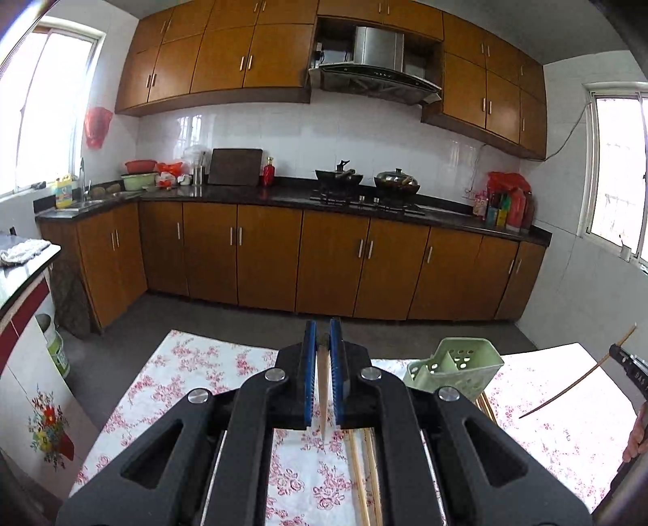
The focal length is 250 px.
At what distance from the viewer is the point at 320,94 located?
161.4cm

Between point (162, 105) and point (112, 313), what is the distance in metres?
1.600

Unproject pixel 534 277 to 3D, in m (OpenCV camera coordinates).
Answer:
(1.755, 0.123, 1.526)

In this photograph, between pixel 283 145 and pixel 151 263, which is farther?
pixel 283 145

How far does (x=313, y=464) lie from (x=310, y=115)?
6.554 ft

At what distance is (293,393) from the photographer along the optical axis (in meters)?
0.071

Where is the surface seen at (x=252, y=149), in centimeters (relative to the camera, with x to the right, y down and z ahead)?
(-54.6, -86.9, 172.8)

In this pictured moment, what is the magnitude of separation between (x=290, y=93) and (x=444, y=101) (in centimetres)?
105.1

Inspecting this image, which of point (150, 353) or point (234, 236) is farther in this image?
point (234, 236)

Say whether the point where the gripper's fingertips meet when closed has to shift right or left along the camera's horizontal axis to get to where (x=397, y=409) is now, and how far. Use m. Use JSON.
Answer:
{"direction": "right", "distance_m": 0.020}

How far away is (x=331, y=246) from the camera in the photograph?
144.9 centimetres

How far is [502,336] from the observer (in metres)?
1.578

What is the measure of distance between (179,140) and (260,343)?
1.801 meters

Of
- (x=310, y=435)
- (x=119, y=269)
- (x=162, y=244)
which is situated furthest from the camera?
(x=162, y=244)

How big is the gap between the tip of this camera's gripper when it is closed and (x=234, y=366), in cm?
34.3

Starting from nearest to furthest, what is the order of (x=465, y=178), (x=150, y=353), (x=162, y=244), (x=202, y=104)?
(x=150, y=353) < (x=162, y=244) < (x=202, y=104) < (x=465, y=178)

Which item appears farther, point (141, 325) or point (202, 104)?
point (202, 104)

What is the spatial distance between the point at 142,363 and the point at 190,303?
667 mm

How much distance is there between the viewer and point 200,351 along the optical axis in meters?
0.416

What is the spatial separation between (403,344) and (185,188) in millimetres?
1887

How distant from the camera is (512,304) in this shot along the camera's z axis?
1616 mm

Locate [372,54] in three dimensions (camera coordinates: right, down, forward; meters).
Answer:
(0.334, -1.413, 1.224)

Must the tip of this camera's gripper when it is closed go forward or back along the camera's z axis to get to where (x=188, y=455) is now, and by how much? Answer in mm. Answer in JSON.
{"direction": "back", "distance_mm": 91}

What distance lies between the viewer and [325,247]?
1.451m

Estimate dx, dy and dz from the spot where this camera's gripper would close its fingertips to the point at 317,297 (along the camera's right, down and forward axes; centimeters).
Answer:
(-3.8, 18.4, 144.7)

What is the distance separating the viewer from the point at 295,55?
1.186 m

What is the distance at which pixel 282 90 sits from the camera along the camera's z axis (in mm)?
1339
